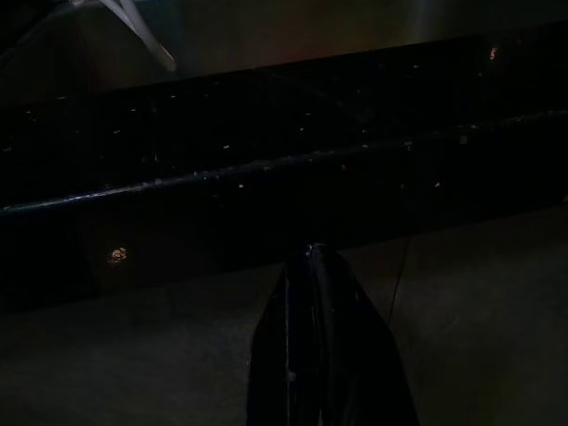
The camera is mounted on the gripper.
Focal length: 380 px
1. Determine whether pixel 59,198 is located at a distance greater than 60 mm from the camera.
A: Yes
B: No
A
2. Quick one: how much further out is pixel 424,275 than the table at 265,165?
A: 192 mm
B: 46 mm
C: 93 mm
C
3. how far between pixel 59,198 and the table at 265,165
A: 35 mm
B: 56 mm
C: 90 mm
B
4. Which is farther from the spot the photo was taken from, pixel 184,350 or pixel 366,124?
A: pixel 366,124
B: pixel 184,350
B
